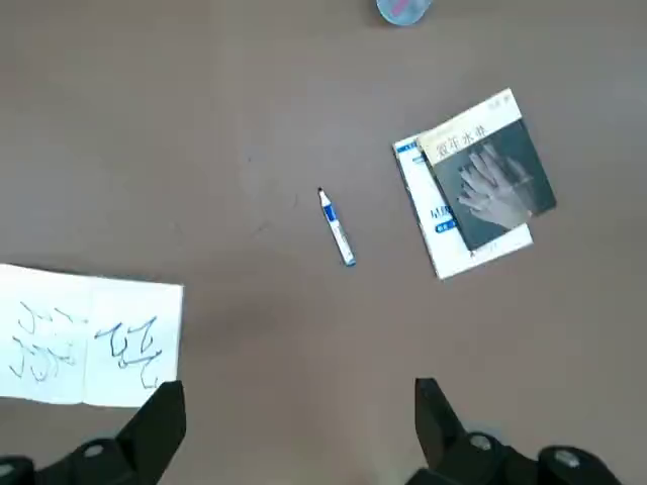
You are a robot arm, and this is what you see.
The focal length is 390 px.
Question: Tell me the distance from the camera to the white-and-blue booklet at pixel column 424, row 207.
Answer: 25.2 in.

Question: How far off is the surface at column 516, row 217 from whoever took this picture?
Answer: 25.1 in.

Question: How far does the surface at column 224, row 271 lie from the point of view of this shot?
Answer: 25.1 in.

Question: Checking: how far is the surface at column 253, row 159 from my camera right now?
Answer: 24.4 in.

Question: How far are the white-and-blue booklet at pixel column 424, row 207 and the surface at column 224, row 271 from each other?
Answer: 13.4 in.

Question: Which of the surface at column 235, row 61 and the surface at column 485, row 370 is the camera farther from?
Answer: The surface at column 485, row 370.

